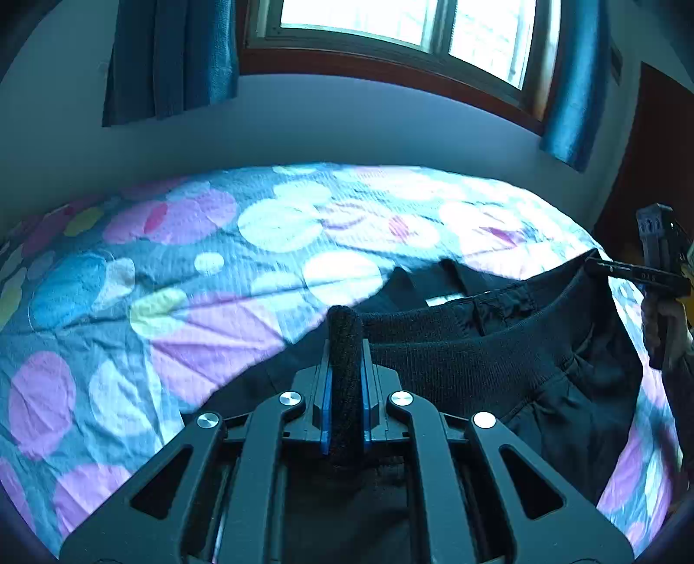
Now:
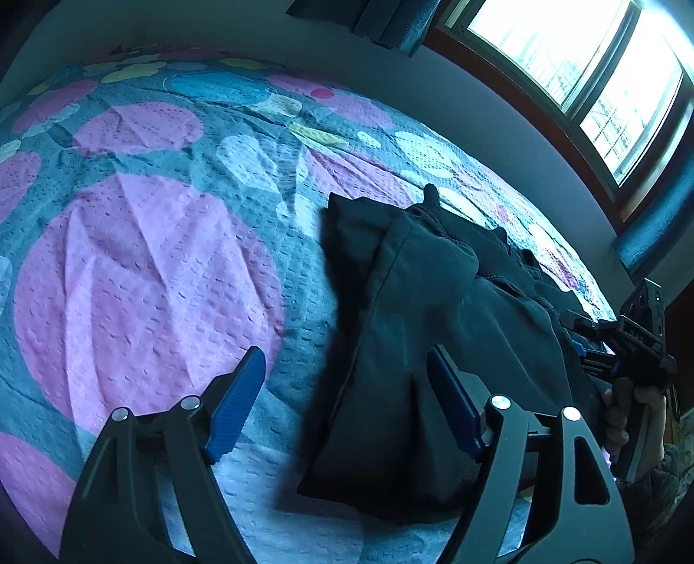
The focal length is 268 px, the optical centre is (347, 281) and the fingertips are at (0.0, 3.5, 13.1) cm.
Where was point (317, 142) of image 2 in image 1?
[160, 315]
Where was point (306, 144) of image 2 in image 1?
[147, 337]
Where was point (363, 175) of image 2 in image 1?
[211, 335]
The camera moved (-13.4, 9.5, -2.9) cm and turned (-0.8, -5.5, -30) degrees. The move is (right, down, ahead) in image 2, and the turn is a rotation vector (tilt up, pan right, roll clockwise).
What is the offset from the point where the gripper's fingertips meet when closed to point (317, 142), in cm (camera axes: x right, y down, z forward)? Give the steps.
Same point in image 1: (160, 315)
Lens distortion: too large to triangulate
Depth ≈ 27.1 cm
Right of the camera ≈ -3.3 cm
Down from the camera ≈ -15.6 cm
Offset = (right, down, depth) − fingertips = (-3.3, -15.6, 27.1) − (0.0, 3.5, 13.1) = (-3.3, -19.1, 14.0) cm
Would the fingertips close on that exact spot? no
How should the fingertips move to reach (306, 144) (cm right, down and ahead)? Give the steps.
Same point in image 1: (147, 337)
Lens distortion: too large to triangulate
Depth ≈ 25.4 cm
Right of the camera ≈ -4.3 cm
Down from the camera ≈ -14.4 cm
Offset = (right, down, depth) − fingertips = (-4.3, -14.4, 25.4) − (0.0, 3.5, 13.1) = (-4.3, -17.9, 12.3) cm
Would the fingertips close on that exact spot? no
